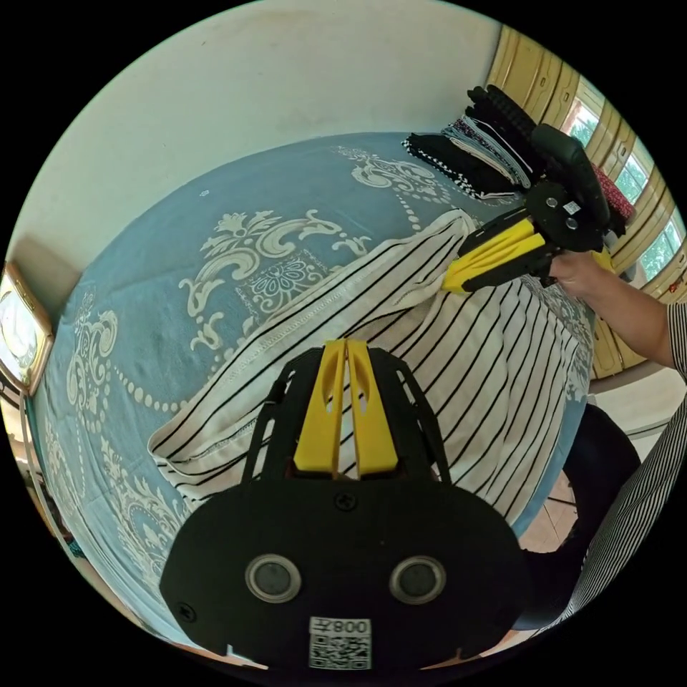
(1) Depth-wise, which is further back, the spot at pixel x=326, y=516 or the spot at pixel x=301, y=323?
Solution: The spot at pixel x=301, y=323.
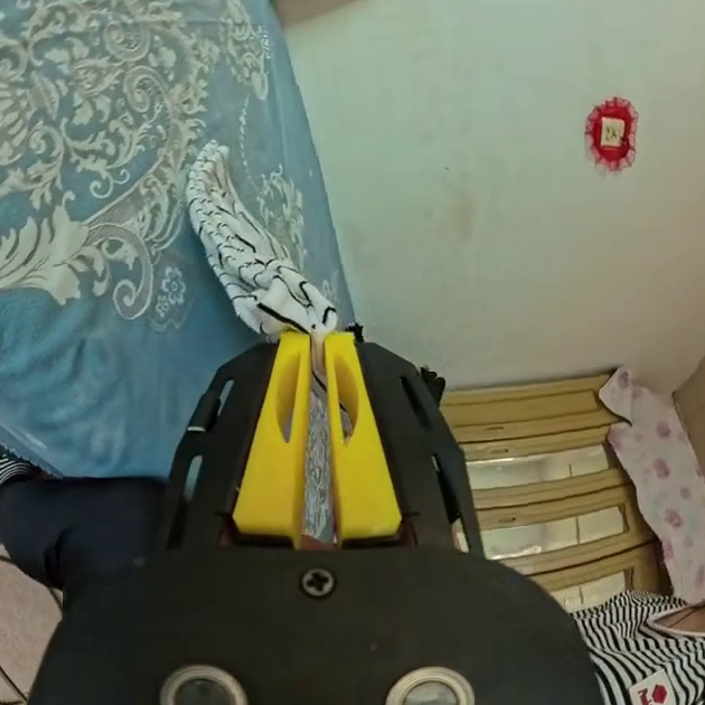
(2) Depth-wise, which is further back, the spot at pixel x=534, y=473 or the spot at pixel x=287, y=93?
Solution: The spot at pixel x=534, y=473.
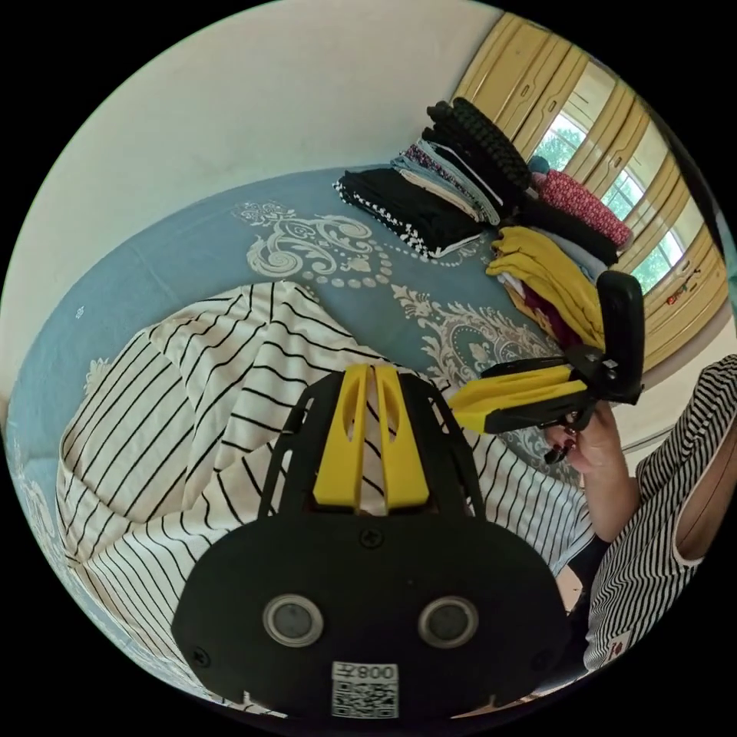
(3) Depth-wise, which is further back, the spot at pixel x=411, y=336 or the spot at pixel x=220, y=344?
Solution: The spot at pixel x=411, y=336.
